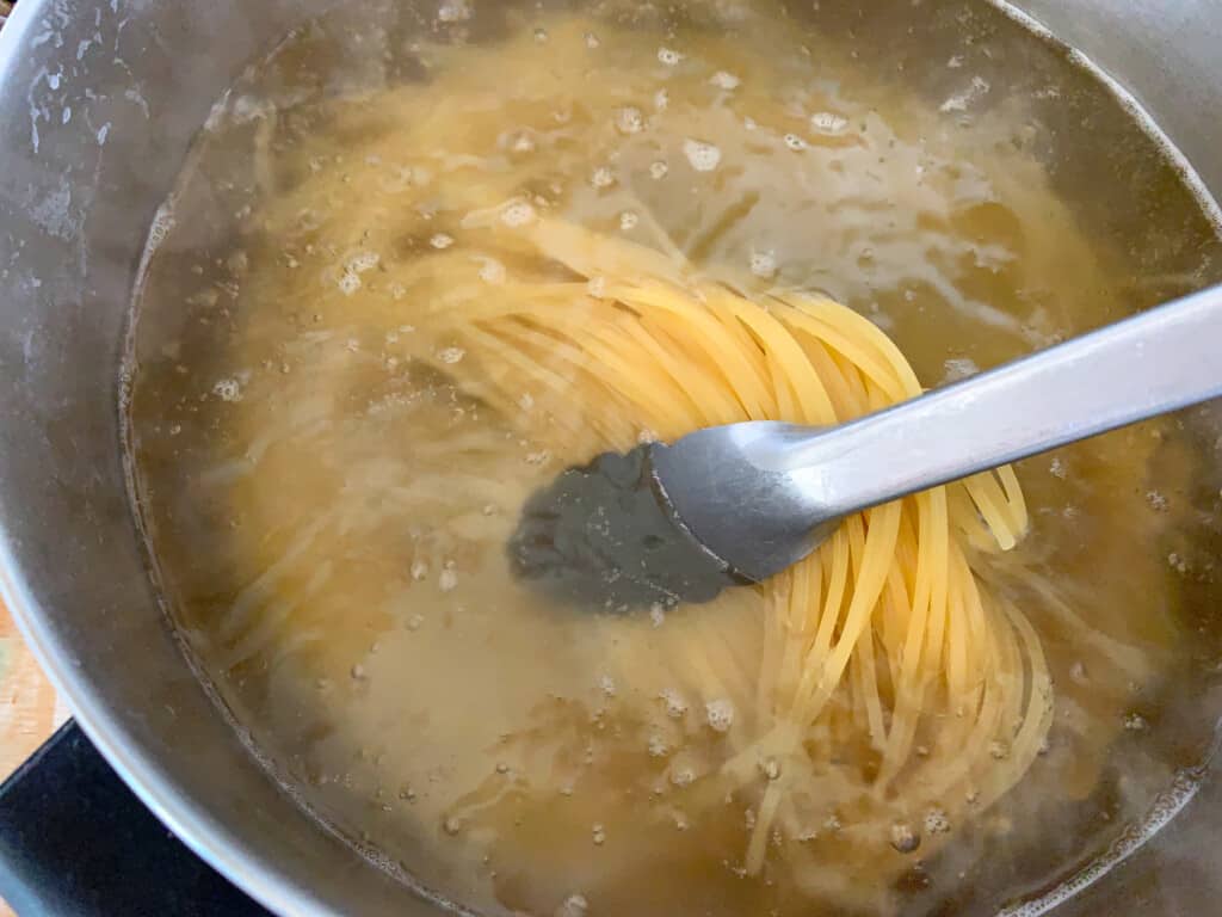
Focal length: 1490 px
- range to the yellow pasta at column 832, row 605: 32 centimeters
